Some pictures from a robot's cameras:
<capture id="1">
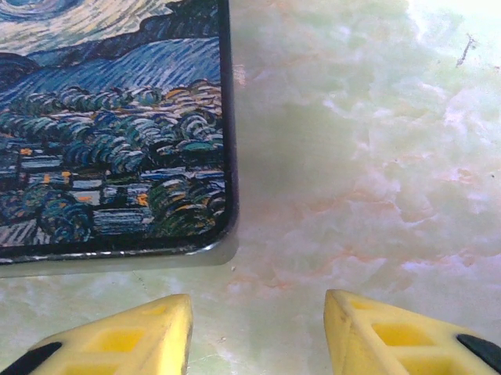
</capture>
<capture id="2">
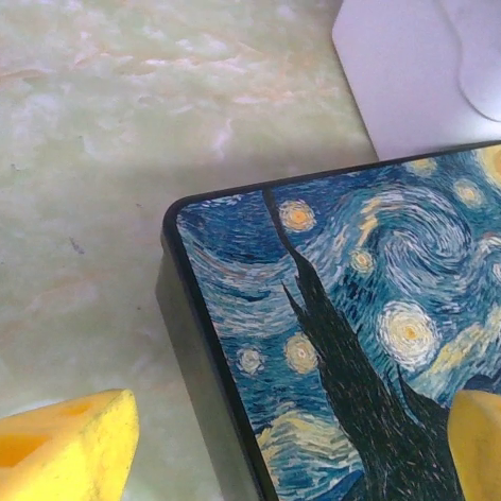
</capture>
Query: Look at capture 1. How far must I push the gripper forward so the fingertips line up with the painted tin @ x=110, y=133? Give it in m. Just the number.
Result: 0.026
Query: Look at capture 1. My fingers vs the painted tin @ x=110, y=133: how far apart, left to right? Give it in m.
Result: 0.047 left
